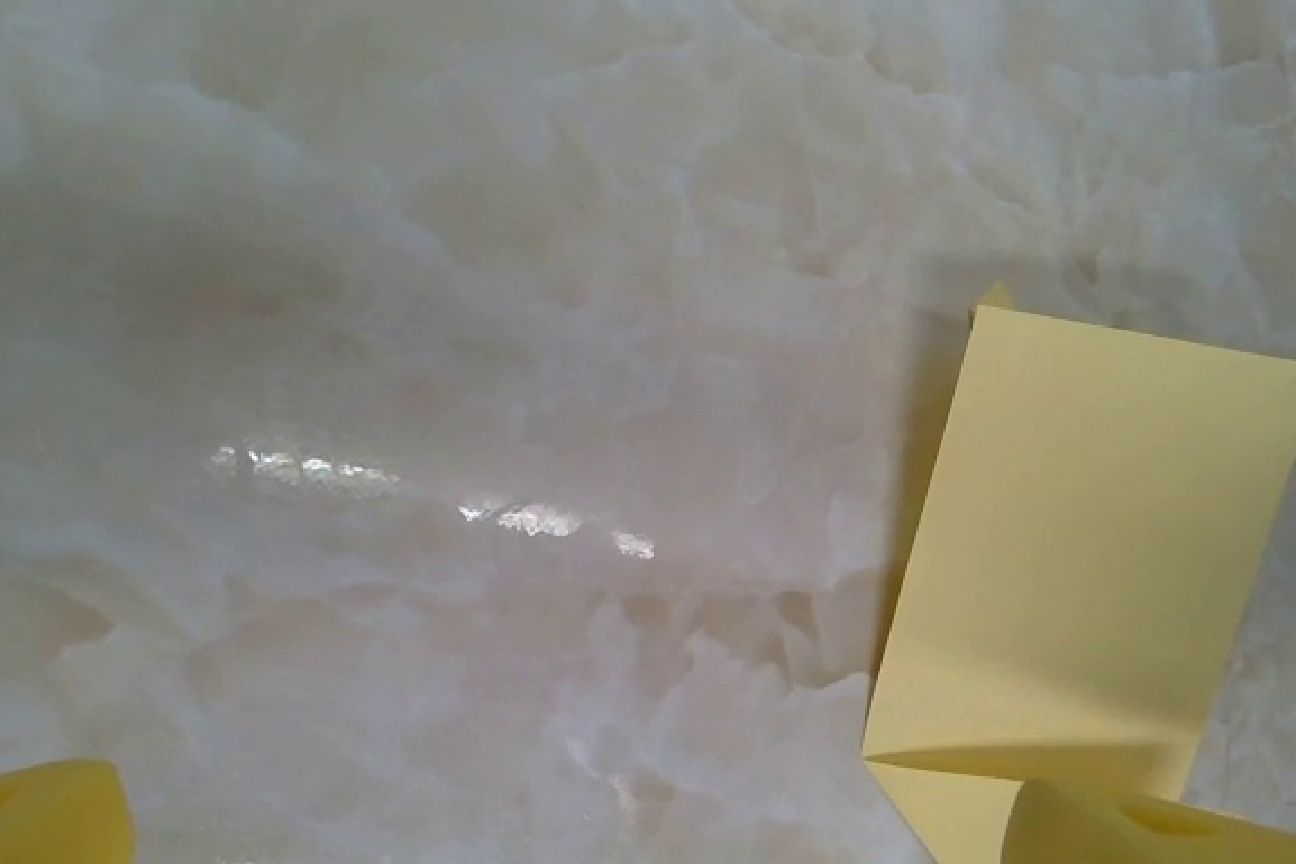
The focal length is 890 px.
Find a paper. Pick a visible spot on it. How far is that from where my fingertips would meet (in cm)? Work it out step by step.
Where the fingertips would meet: pixel (570, 812), depth ≈ 9.4 cm
Paper: pixel (1112, 465), depth ≈ 17.6 cm
Forward = object depth − fingertip depth = 17.6 − 9.4 = 8.2 cm
Right of the fingertips ≈ 11.0 cm
Down from the fingertips ≈ -3.9 cm
Total distance = √(forward² + right² + down²) = √(8.2² + 11.0² + (-3.9)²) = 14.3 cm
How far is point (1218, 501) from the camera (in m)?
0.17
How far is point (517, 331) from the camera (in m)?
0.15
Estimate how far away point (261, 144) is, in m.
0.13
